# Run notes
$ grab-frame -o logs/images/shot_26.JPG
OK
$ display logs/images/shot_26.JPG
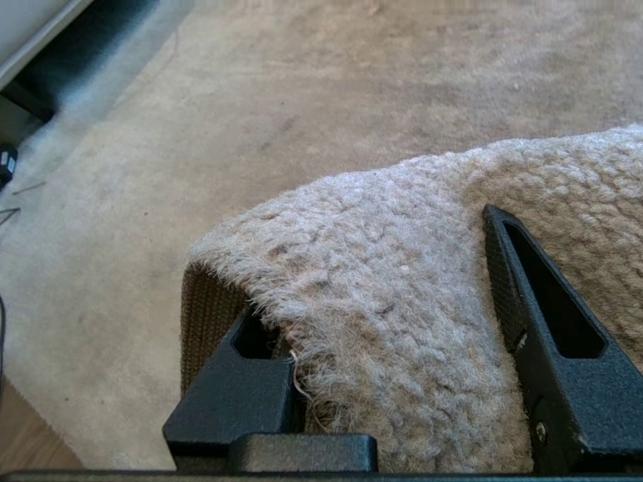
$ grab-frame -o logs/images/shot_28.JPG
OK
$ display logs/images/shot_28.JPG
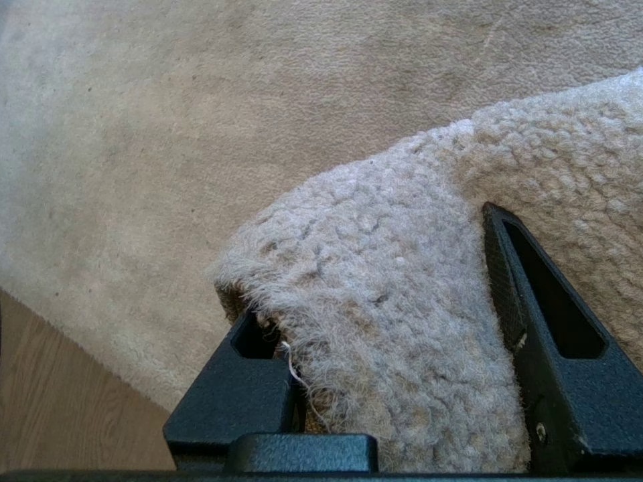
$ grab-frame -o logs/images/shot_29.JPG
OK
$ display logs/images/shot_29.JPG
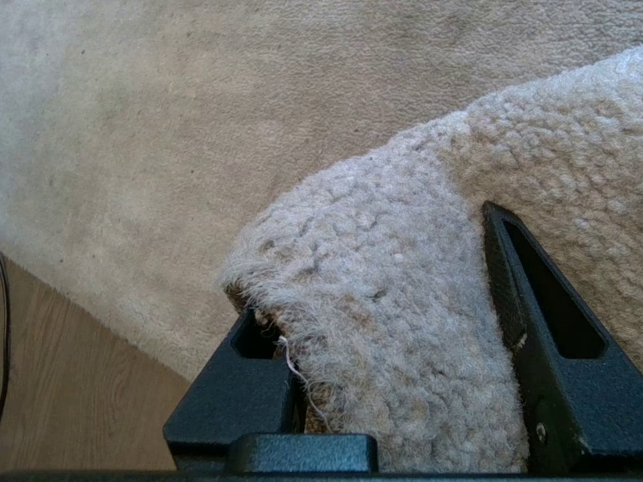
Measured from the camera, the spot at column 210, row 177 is 536 mm away.
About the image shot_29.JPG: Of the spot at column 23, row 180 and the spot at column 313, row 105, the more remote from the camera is the spot at column 23, row 180.
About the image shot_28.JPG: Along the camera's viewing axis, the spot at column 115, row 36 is 809 mm out.
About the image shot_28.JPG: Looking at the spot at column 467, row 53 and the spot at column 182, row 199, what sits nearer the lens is the spot at column 467, row 53.
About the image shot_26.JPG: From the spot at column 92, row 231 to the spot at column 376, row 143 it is 678 mm.
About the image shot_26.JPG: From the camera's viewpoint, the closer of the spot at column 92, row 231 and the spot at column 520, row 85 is the spot at column 520, row 85.
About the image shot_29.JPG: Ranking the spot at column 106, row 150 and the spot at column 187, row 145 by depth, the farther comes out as the spot at column 106, row 150.
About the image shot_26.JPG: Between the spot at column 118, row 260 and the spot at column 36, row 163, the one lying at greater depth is the spot at column 36, row 163.
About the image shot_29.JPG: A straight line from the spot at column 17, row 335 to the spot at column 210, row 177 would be 498 mm long.
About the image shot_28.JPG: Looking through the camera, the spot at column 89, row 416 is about 598 mm away.
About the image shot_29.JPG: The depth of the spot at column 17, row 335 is 767 mm.
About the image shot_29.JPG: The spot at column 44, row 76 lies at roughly 872 mm from the camera.
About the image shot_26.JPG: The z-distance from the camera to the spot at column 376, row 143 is 691 mm.
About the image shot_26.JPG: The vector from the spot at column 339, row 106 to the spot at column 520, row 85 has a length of 316 mm.
